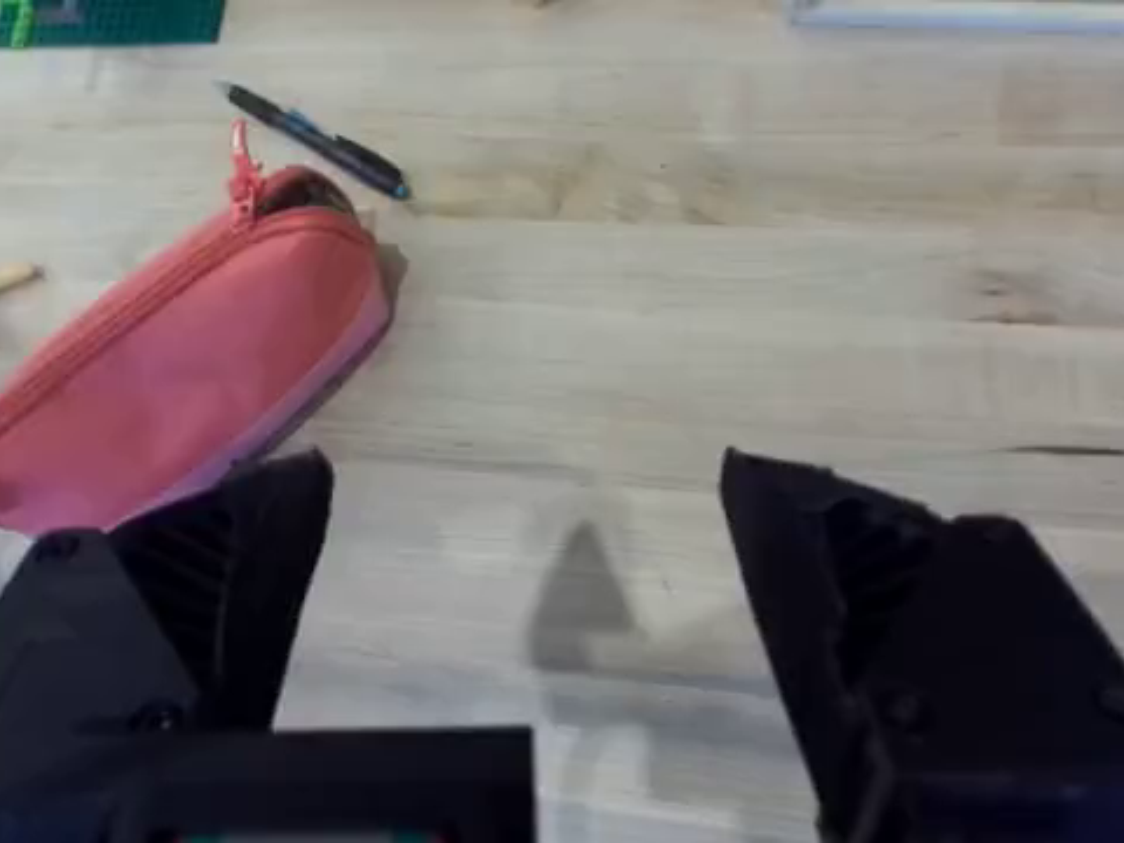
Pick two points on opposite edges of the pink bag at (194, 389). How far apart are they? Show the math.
True size ≈ 10.2 cm
Endpoints: (97, 302), (261, 448)
Size in the image = √((261 - 97)² + (448 - 302)²) = 220 px
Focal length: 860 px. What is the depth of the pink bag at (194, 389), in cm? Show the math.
Distance from the camera = focal length · true size / size in the image = 860 · 10.2 / 220 = 39.9 cm
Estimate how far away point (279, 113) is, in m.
0.492
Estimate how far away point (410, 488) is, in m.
0.434
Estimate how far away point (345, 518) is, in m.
0.437
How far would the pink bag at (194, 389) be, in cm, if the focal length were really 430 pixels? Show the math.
Distance from the camera = focal length · true size / size in the image = 430 · 10.2 / 220 = 19.9 cm
